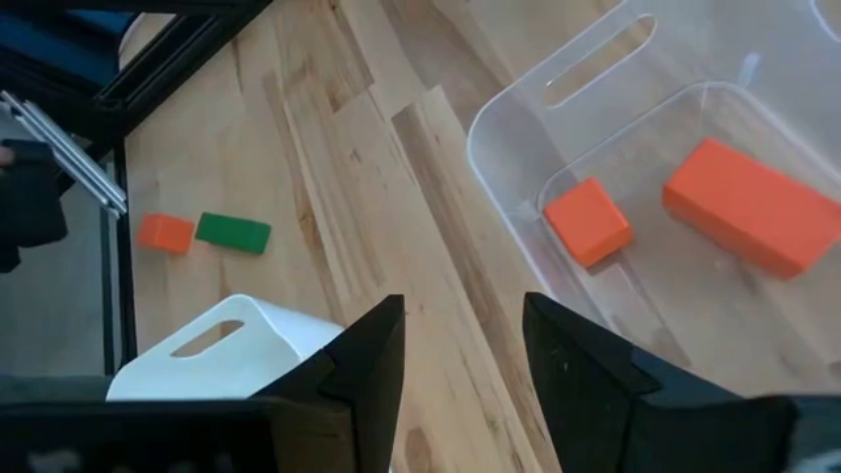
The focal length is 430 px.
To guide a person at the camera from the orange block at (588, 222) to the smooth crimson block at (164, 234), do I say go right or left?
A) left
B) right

A) left

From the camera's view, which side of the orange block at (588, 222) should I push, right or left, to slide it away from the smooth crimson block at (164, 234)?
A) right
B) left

B) left

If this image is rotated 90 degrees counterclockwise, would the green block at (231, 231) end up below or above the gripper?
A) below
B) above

A) below

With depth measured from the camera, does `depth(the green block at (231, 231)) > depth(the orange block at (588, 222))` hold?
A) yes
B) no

A) yes

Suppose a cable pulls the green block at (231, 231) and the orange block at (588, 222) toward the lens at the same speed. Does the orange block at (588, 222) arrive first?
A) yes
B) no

A) yes

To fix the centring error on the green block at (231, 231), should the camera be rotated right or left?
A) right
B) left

B) left

